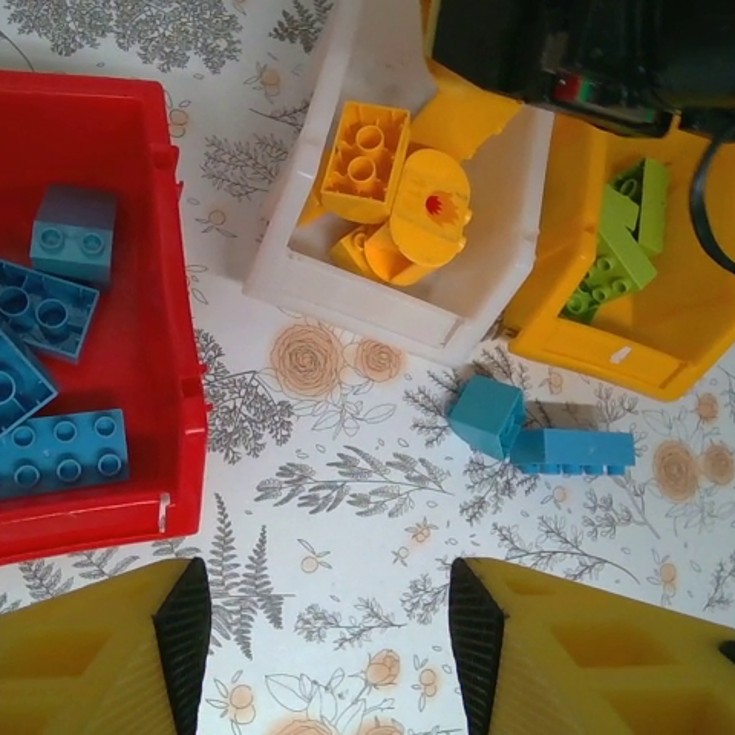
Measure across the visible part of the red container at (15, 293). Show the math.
True size ≈ 18.2 cm
Edge pixels: (15, 72), (15, 561)
Size in the image = 561 − 72 = 489 px
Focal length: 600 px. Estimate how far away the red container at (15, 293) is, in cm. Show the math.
Depth = focal length × true size ÷ size in the image = 600 × 18.2 ÷ 489 = 22.3 cm
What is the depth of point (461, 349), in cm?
30.5
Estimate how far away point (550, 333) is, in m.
0.321
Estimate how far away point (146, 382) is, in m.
0.279
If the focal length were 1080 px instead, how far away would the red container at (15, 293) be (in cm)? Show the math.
Depth = focal length × true size ÷ size in the image = 1080 × 18.2 ÷ 489 = 40.2 cm
